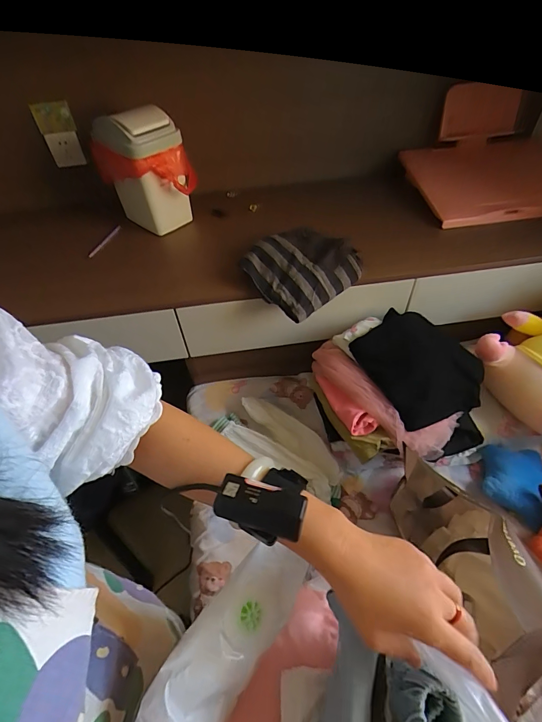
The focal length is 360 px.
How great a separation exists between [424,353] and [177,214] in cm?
70.9

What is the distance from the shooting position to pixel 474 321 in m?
1.029

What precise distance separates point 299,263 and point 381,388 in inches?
13.13

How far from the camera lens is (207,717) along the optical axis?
32.5cm

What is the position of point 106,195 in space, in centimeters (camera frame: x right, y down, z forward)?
(-45.2, -45.5, 98.6)

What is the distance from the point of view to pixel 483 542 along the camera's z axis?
555 mm

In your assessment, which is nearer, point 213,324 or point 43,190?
point 213,324

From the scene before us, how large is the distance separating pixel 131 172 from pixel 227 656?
3.161 ft

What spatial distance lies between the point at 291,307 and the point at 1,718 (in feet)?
2.268

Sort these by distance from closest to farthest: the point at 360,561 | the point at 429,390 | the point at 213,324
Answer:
the point at 360,561, the point at 429,390, the point at 213,324

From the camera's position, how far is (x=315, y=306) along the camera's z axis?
0.784 metres

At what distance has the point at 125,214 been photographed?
1.006 metres

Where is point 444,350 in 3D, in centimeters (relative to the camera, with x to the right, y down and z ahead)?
(37.3, -2.2, 77.1)

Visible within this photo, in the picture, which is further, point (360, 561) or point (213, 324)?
point (213, 324)

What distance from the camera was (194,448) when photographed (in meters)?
0.326

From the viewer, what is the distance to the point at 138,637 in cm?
42.9

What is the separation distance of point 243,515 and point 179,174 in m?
0.868

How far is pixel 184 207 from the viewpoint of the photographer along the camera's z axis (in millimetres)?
962

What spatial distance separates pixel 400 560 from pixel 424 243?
108.4 cm

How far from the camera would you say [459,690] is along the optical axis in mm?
277

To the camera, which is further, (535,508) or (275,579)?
(535,508)

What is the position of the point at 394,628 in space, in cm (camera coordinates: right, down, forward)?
(9.6, 20.7, 27.6)

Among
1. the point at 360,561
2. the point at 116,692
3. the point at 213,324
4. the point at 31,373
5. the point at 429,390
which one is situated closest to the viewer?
the point at 31,373
